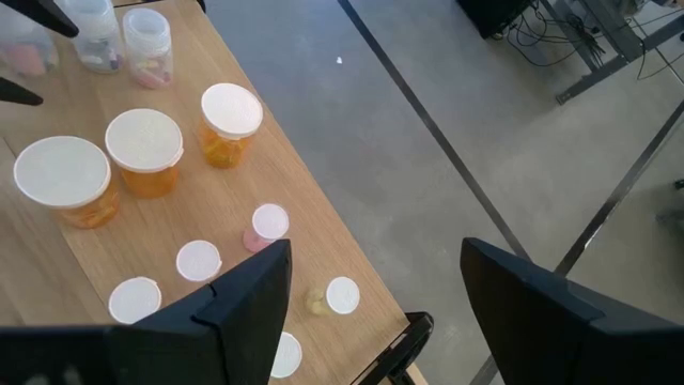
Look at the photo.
> What is the lateral distance, with direction, from the gripper tips to the small medicine bottle located at column 231, row 106?
A) left: 10.1 centimeters B) right: 10.1 centimeters
A)
> What is the lateral distance, with direction, from the gripper tips to the white cap located at column 62, row 172?
A) right: 18.2 centimeters B) left: 18.2 centimeters
B)
> Using the camera on the wrist, should the hand be nudged up or down to point right at the small medicine bottle located at column 231, row 106?
A) up B) down
A)
> After a 7 centimeters push forward along its pointing axis, is the end effector still shy of the small medicine bottle located at column 231, row 106?
A) No B) Yes
B)
